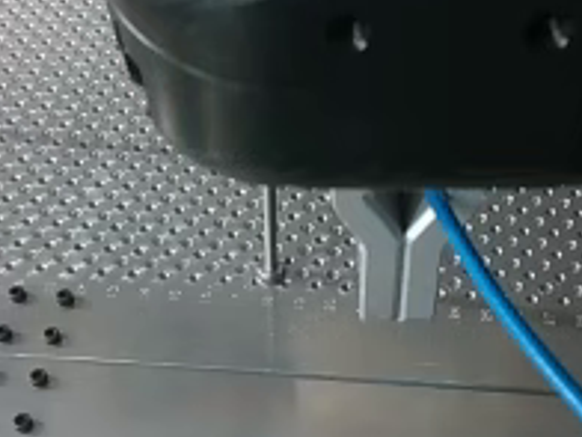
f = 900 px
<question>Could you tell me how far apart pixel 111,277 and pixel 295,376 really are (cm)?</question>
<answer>approx 14.2 cm</answer>
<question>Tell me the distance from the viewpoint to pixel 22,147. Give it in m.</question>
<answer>Estimated at 0.680 m.</answer>
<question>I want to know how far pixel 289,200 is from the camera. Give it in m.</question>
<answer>Estimated at 0.642 m.</answer>
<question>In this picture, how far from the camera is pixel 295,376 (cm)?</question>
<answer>The depth is 54.2 cm.</answer>
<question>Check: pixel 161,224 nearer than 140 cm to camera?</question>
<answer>Yes.</answer>
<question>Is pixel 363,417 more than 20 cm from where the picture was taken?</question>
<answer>Yes.</answer>
